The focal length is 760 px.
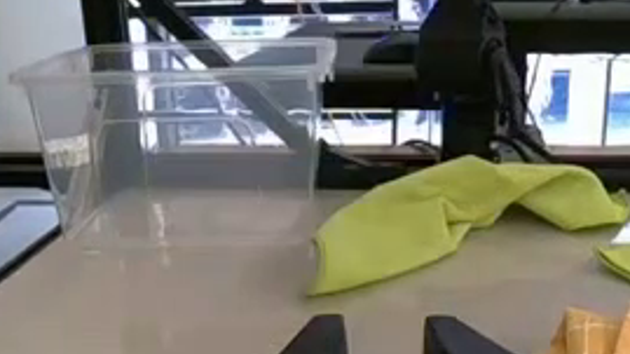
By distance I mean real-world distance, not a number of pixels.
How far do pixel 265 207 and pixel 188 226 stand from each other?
6.9 centimetres

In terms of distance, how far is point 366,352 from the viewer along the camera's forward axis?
1.533 ft

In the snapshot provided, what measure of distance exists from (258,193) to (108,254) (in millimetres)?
136

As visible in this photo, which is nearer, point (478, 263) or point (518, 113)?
point (478, 263)

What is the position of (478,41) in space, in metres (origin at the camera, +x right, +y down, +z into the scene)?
(0.151, -0.124, 0.705)

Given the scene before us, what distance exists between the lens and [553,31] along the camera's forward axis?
1.06 meters

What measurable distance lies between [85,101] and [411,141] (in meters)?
0.42

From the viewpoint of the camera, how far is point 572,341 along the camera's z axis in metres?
0.43

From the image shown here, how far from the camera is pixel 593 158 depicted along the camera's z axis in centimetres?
80.2

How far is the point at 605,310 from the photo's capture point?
20.00 inches

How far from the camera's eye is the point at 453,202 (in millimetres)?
648

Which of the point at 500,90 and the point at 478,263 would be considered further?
the point at 500,90

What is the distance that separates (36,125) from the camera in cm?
61.3

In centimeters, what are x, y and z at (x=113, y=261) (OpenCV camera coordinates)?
(-16.5, 7.0, 62.2)

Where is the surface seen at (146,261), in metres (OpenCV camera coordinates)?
(-0.137, 0.070, 0.619)

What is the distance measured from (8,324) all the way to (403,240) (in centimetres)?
29.8

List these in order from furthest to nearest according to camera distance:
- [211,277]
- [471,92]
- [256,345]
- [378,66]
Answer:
1. [378,66]
2. [471,92]
3. [211,277]
4. [256,345]

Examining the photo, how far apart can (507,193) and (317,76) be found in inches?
7.87

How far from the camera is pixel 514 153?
779 mm

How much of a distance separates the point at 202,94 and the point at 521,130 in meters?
0.34

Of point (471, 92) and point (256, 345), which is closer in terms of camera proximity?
point (256, 345)

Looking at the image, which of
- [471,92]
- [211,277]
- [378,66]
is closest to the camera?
[211,277]

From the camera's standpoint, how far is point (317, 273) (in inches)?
21.28
